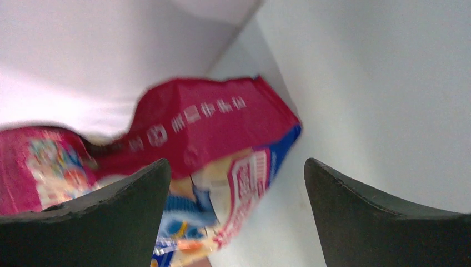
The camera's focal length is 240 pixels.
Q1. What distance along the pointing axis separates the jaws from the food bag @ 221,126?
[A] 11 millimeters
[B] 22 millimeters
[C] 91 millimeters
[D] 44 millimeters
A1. C

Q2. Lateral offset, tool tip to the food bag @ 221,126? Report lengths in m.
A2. Left: 0.017 meters

